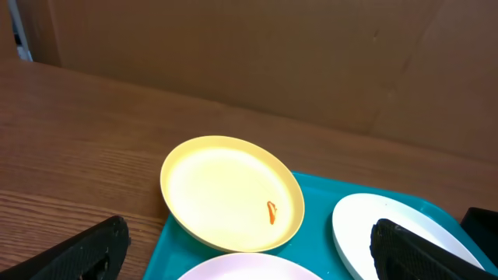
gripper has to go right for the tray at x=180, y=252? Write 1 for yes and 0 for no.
0
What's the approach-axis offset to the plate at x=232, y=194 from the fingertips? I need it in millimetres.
About 199 mm.
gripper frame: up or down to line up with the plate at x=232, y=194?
Down.
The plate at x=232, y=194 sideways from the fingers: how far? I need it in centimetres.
2.3 cm to the left.
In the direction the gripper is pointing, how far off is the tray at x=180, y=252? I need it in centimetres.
About 11.0 cm.
